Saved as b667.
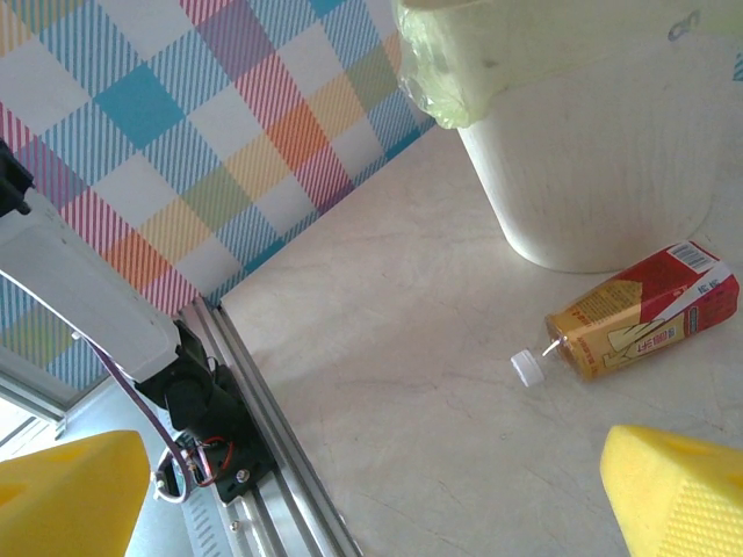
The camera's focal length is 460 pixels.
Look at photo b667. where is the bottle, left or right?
right
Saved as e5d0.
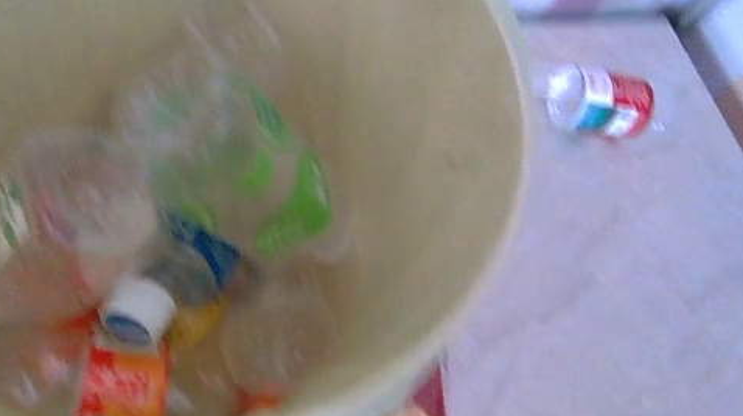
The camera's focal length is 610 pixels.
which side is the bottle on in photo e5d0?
left
